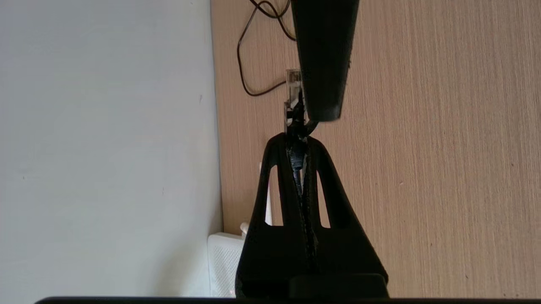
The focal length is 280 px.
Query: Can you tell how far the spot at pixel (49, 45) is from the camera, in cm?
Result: The depth is 35.0 centimetres.
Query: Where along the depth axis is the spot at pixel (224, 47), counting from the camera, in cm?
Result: That's 50.7 centimetres.
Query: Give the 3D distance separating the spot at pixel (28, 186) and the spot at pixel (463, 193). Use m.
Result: Roughly 0.483 metres in a straight line.
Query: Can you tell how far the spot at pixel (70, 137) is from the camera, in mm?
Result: The depth is 360 millimetres.
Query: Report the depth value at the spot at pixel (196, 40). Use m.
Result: The camera is 0.506 metres from the spot at pixel (196, 40).
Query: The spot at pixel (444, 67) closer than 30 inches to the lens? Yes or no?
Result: yes
